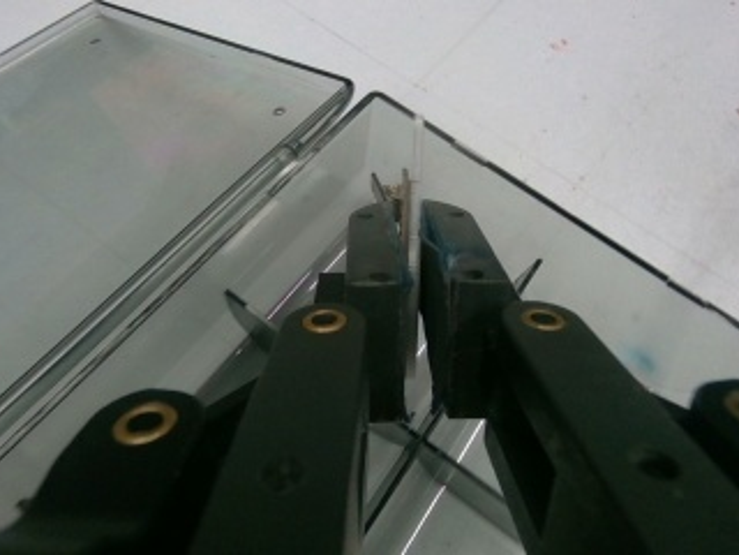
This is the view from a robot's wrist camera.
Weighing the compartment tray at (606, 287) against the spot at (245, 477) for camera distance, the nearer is the spot at (245, 477).
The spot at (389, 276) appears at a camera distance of 3 in.
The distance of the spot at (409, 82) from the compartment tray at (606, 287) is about 4 in.
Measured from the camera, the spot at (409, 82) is 8 in away.
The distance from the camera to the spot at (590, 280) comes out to 5 in.
